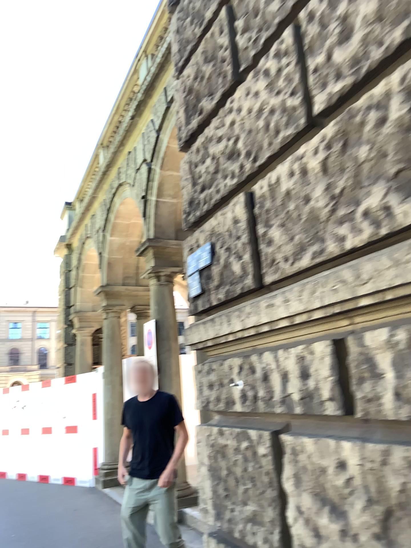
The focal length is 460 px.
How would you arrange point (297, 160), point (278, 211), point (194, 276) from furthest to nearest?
point (194, 276), point (278, 211), point (297, 160)

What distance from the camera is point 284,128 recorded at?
1795 mm

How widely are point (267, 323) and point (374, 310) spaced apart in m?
0.49

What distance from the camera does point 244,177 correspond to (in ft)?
6.79

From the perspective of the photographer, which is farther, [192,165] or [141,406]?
[141,406]

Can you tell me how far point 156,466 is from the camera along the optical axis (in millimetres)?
3564

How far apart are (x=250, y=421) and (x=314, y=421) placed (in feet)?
1.29

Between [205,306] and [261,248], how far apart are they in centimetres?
53

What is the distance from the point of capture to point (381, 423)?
1.34 meters

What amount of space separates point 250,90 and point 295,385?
1.28 m

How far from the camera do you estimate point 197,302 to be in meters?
2.39

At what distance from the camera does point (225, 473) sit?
2098 millimetres

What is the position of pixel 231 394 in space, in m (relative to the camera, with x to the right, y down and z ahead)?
(0.11, 0.55, 2.05)

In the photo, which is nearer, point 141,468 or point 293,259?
point 293,259

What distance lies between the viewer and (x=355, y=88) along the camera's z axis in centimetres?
146

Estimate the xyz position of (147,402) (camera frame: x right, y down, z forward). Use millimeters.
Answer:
(-467, 1035, 3641)

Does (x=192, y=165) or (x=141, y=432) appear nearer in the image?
(x=192, y=165)

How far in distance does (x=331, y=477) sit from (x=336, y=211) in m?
0.85

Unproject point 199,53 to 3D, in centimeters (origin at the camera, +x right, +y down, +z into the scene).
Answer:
(-4, -122, 255)

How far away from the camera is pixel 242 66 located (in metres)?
2.11

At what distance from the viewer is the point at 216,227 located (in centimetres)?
229

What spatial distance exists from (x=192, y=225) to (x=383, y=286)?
4.83ft

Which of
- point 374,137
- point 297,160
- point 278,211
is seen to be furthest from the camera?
point 278,211
